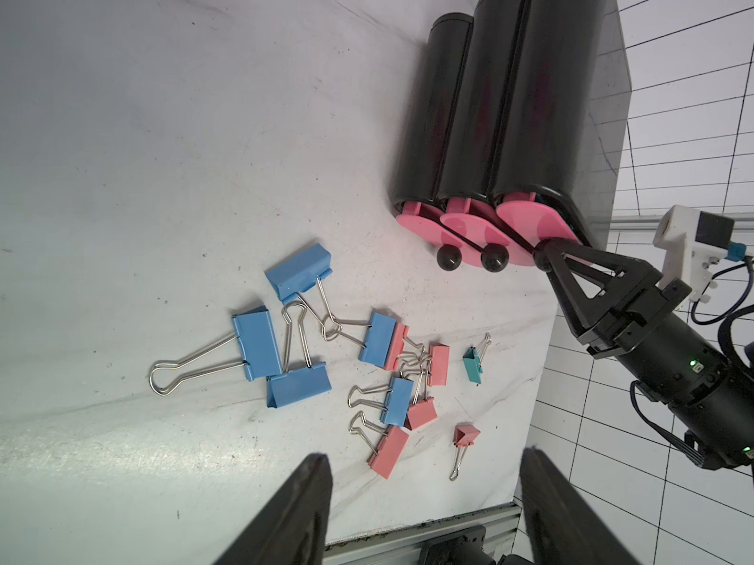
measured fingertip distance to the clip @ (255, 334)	192mm
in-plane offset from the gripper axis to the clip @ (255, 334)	122mm left / 55mm down
